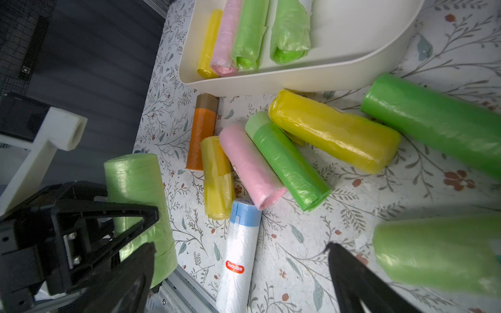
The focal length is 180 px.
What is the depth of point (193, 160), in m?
0.343
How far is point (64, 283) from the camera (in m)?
0.133
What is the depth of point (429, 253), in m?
0.136
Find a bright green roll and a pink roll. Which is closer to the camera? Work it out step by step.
Bright green roll: at (308, 188), depth ≈ 20.3 cm
Pink roll: at (261, 183), depth ≈ 23.6 cm
Compare the depths: 20.3 < 23.6
Closer: bright green roll
